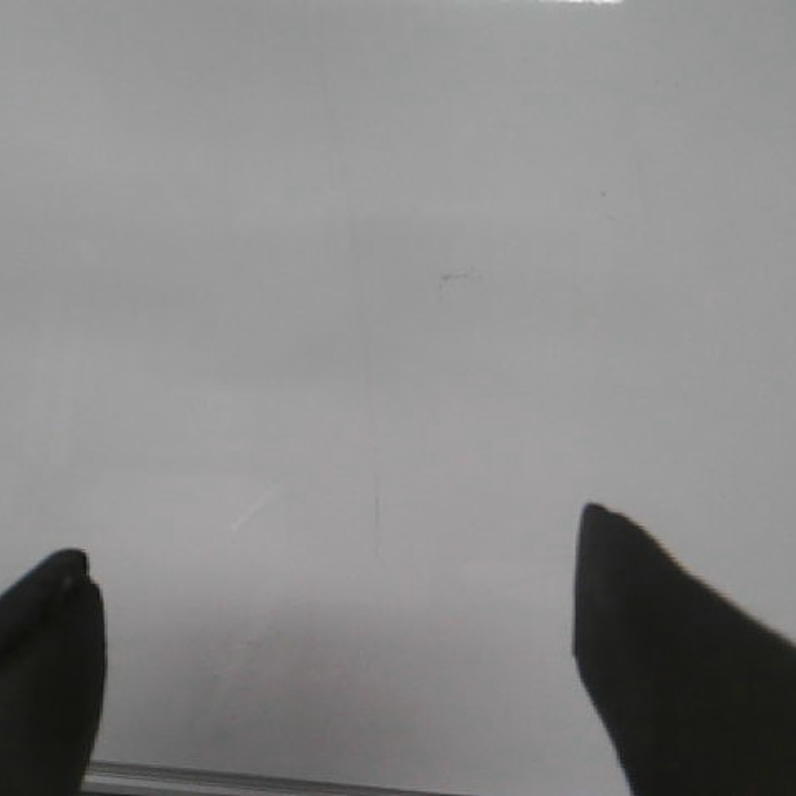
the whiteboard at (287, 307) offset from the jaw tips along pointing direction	18.1 cm
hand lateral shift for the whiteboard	Left by 1.9 cm
